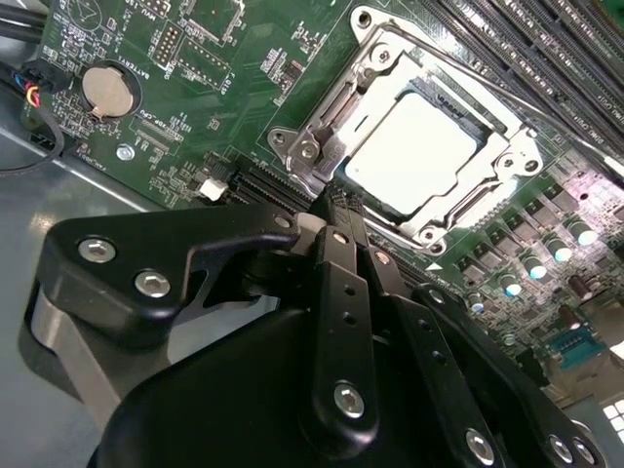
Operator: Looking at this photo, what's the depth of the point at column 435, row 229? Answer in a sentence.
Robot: The depth at the point at column 435, row 229 is 7.1 inches.
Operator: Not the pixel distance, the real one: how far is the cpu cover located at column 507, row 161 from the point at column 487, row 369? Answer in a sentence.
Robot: The 3D distance between the cpu cover located at column 507, row 161 and the point at column 487, row 369 comes to 3.9 inches.
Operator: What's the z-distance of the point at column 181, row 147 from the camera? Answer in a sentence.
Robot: From where the picture was taken, the point at column 181, row 147 is about 6.7 inches away.
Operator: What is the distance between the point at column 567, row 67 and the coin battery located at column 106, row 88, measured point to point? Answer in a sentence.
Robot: In the real scene, the point at column 567, row 67 and the coin battery located at column 106, row 88 are separated by 6.9 inches, point to point.
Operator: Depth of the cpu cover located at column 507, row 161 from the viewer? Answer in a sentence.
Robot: The distance between the lens and the cpu cover located at column 507, row 161 is 6.3 inches.
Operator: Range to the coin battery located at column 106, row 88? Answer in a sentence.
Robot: The coin battery located at column 106, row 88 lies at roughly 5.9 inches from the camera.
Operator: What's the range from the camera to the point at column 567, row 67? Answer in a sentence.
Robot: The range from the camera to the point at column 567, row 67 is 5.6 inches.
